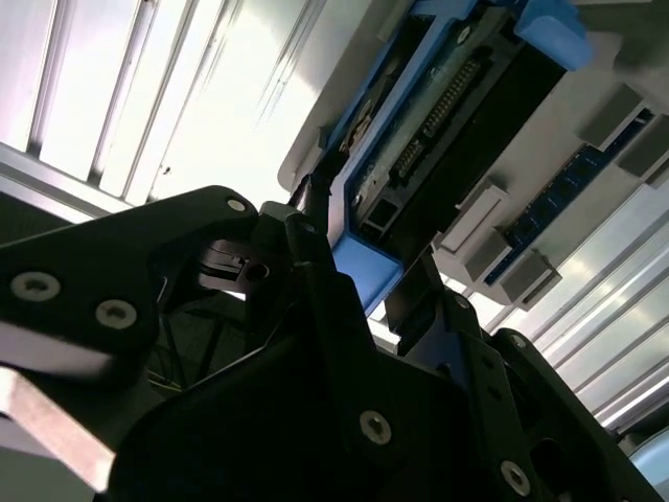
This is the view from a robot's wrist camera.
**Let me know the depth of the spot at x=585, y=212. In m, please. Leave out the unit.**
0.284

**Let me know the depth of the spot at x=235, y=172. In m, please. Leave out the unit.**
0.279

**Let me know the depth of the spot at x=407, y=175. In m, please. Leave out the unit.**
0.115

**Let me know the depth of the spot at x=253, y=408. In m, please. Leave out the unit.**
0.066

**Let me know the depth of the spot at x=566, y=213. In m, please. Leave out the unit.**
0.283

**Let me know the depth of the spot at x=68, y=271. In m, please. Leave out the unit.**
0.066

